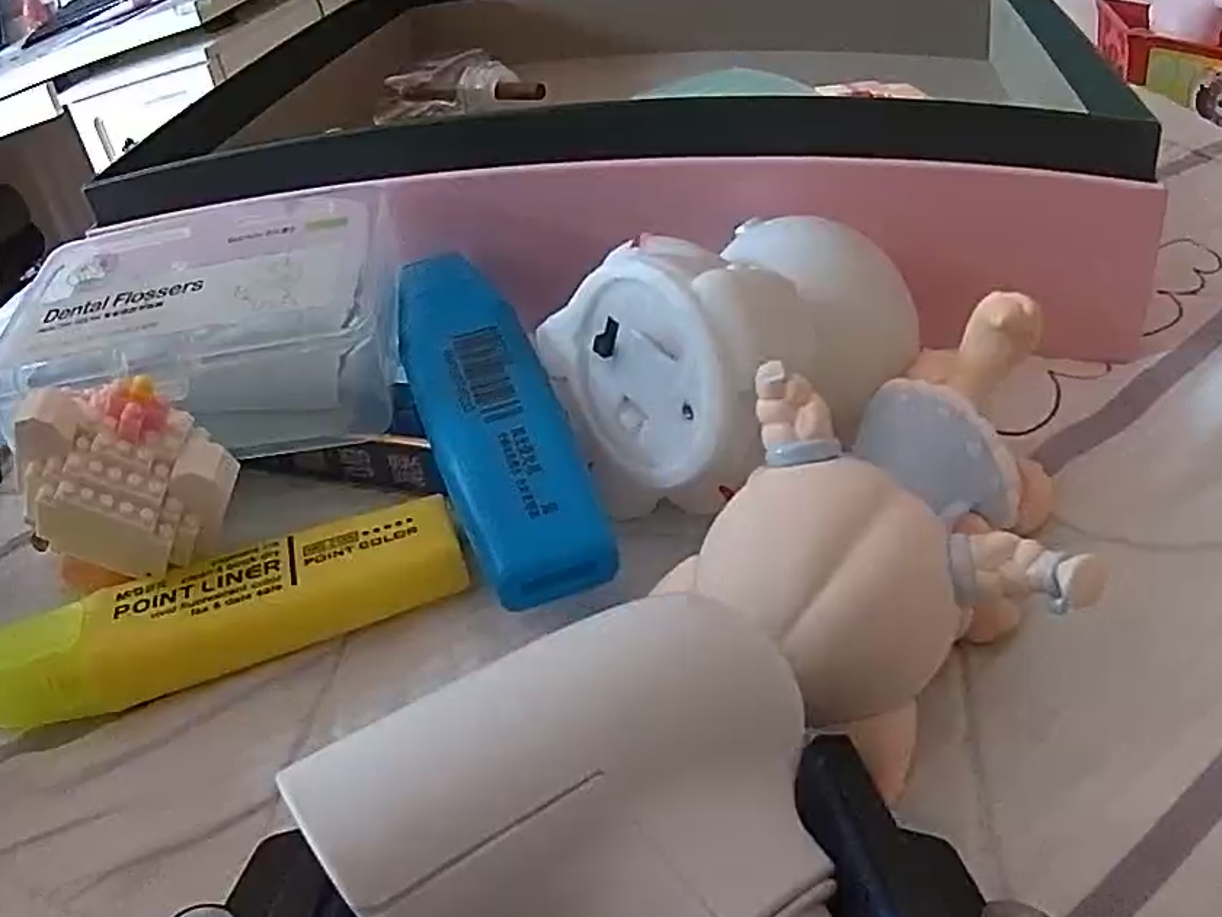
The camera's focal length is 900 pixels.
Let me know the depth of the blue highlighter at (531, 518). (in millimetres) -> Roughly 142mm from the viewpoint.
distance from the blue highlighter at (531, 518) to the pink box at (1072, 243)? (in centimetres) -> They're about 12.9cm apart.
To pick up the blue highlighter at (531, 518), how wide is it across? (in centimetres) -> About 2.4cm across.
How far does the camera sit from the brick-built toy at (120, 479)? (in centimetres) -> Close to 14.1cm.
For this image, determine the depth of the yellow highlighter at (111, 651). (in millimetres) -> It's 144mm away.
